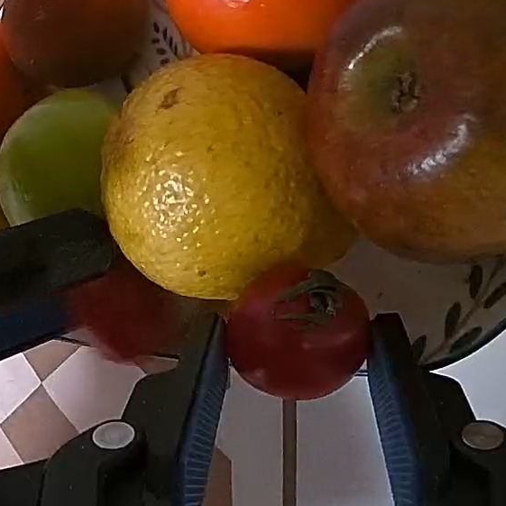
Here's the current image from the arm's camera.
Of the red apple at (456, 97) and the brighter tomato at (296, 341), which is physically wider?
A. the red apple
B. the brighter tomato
A
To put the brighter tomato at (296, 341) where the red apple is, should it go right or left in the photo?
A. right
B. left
A
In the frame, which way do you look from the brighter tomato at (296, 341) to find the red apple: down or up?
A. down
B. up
B
